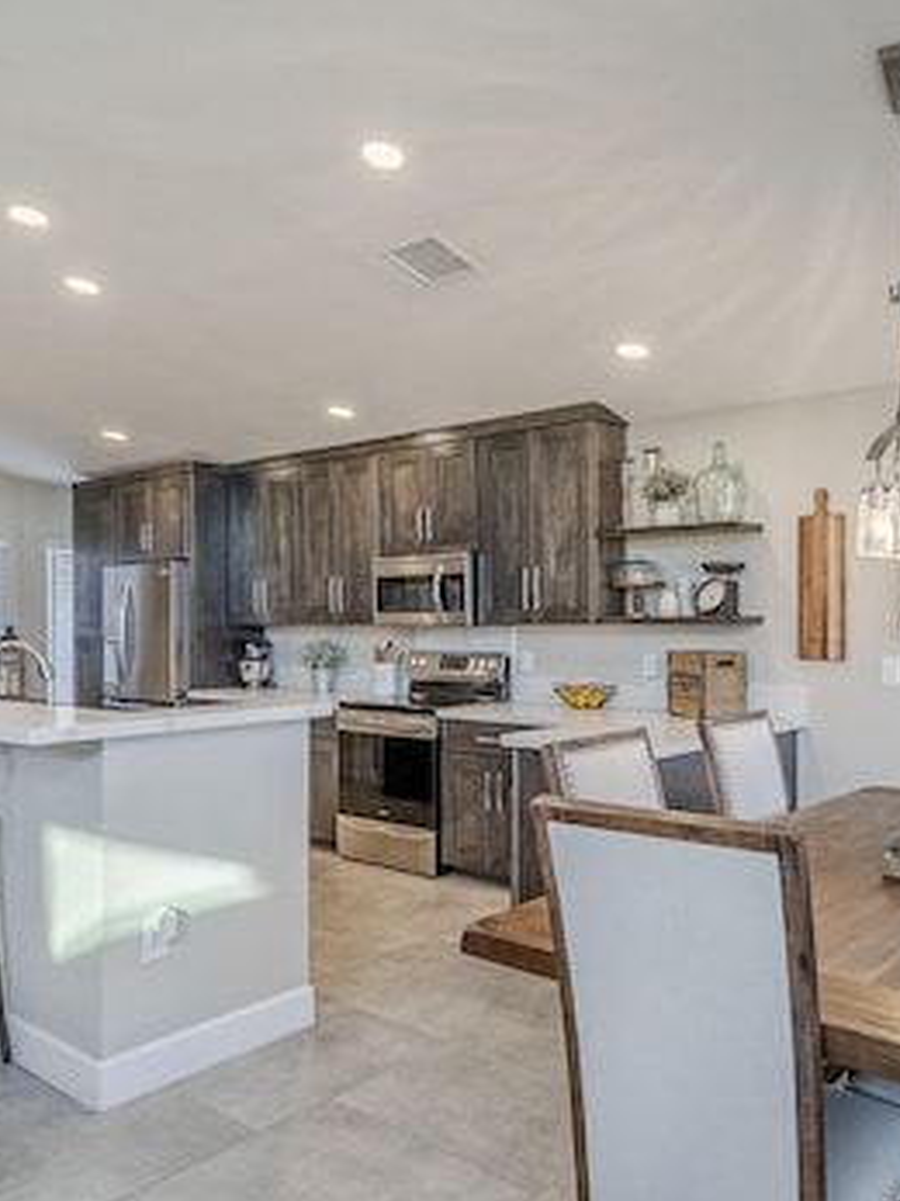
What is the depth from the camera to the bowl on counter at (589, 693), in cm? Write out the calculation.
Opposite edges: (554, 693), (617, 693)
Actual span parallel to the image plane ≈ 33.1 cm
Span in pixels = 617 - 554 = 63 px
Focal length ≈ 990 px
Distance from the camera = focal length · actual span / span in pixels = 990 · 33.1 / 63 = 520.1 cm
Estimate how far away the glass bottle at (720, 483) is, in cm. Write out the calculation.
Opposite edges: (718, 441), (721, 524)
Actual span parallel to the image plane ≈ 39.1 cm
Span in pixels = √((721 - 718)² + (524 - 441)²) = 83 px
Distance from the camera = focal length · actual span / span in pixels = 990 · 39.1 / 83 = 466.4 cm
